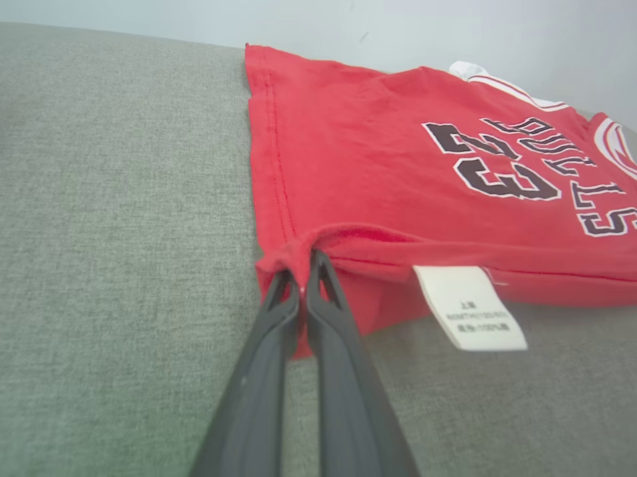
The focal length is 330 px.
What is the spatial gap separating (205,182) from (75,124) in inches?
3.44

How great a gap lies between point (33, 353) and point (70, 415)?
2.6cm

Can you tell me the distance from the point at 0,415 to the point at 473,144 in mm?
321

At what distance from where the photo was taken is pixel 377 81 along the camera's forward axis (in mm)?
303

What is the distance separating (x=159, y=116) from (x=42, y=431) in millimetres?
175

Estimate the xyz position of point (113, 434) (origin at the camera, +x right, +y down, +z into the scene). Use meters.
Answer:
(-0.066, 0.063, 0.095)

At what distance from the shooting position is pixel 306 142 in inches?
8.34

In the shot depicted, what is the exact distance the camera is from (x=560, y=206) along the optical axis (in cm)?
24.0

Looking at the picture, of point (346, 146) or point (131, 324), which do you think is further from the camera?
point (346, 146)

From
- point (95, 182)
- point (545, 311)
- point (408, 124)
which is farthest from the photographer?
point (408, 124)

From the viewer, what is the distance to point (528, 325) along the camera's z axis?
0.167 metres

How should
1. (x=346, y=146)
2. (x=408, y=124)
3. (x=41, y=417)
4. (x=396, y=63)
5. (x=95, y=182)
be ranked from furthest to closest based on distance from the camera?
(x=396, y=63) → (x=408, y=124) → (x=346, y=146) → (x=95, y=182) → (x=41, y=417)

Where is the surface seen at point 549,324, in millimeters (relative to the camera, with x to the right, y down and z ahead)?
(123, 46, 172)

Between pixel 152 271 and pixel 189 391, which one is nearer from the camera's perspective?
pixel 189 391

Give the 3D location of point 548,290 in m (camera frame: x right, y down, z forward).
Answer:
(0.115, 0.026, 0.163)

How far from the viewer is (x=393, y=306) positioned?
0.141 metres

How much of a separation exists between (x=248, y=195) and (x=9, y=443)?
133 millimetres

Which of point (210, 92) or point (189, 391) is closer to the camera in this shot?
point (189, 391)

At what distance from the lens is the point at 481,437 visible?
127 millimetres

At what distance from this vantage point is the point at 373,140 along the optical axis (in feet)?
0.776

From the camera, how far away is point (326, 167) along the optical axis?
0.655ft

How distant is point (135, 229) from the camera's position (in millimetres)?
140

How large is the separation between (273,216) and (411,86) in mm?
234
